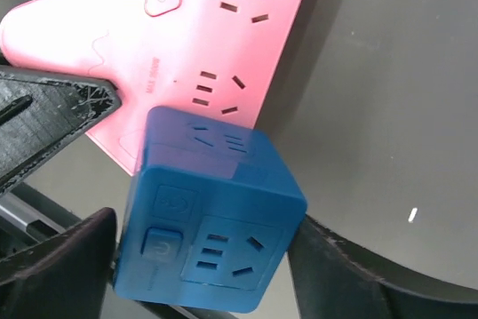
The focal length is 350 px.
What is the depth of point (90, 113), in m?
0.150
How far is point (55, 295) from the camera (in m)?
0.087
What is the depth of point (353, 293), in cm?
8.2
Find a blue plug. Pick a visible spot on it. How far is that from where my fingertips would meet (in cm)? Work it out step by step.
Where the fingertips would meet: pixel (200, 214), depth ~ 14.9 cm
Blue plug: pixel (215, 209), depth ~ 11.3 cm
Ahead = object depth - fingertip depth = 11.3 - 14.9 = -3.6 cm
Right of the fingertips ~ 0.6 cm
Down from the fingertips ~ -0.7 cm
Total distance = sqrt(ahead**2 + right**2 + down**2) = sqrt((-3.6)**2 + 0.6**2 + (-0.7)**2) = 3.7 cm
